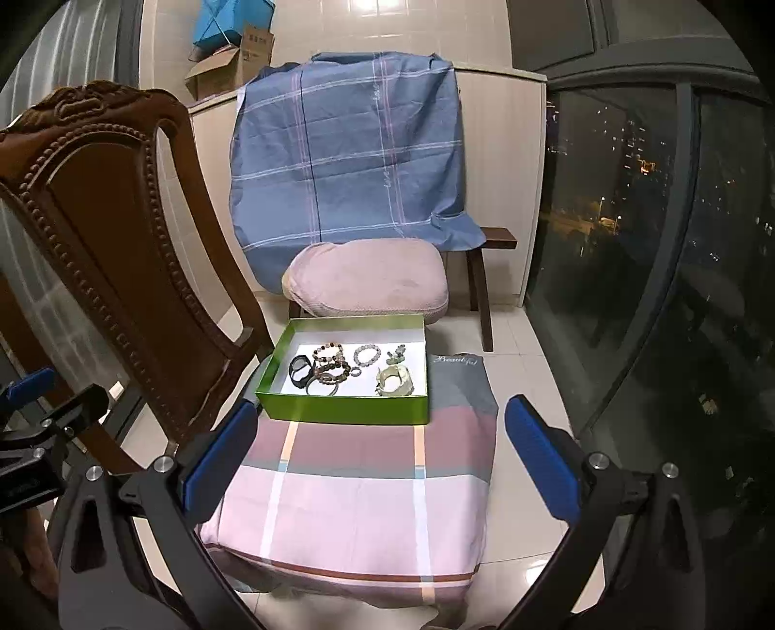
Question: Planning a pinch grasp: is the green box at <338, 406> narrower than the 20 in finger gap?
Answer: Yes.

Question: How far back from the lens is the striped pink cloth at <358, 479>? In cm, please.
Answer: 38 cm.

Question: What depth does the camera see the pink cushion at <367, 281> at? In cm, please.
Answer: 69 cm.

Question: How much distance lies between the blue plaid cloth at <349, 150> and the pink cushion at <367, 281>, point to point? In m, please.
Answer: 0.66 m.

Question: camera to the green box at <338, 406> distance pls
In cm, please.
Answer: 43 cm.

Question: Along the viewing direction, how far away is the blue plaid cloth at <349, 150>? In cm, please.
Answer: 102 cm.

